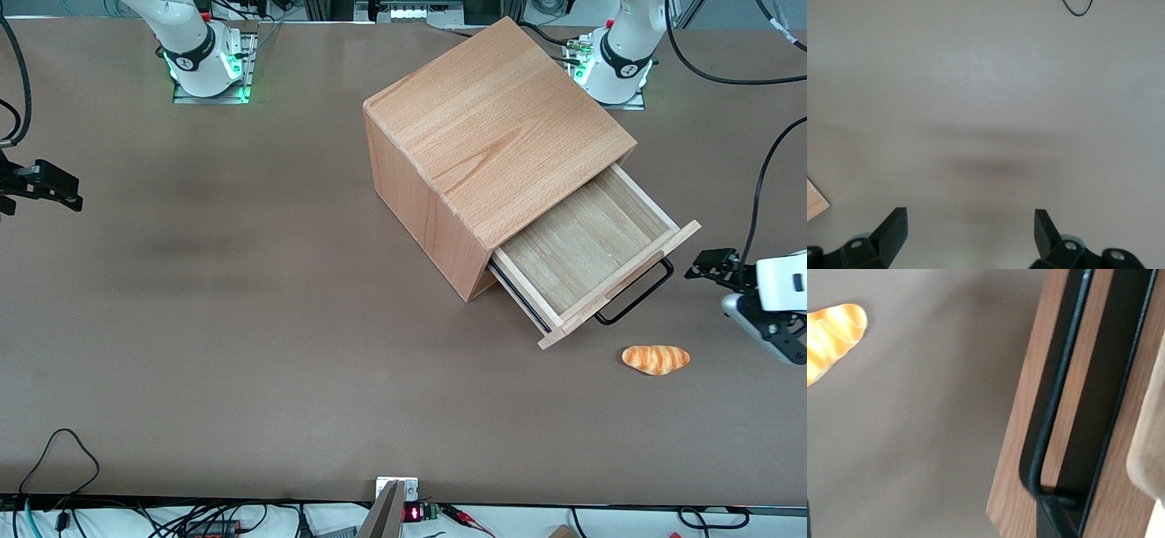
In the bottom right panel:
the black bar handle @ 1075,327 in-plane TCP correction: right 7.1 cm, up 6.5 cm
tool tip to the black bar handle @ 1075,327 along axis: 2.7 cm
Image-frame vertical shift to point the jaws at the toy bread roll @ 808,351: up
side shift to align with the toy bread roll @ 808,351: left 12.1 cm
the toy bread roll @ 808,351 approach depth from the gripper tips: 21.1 cm
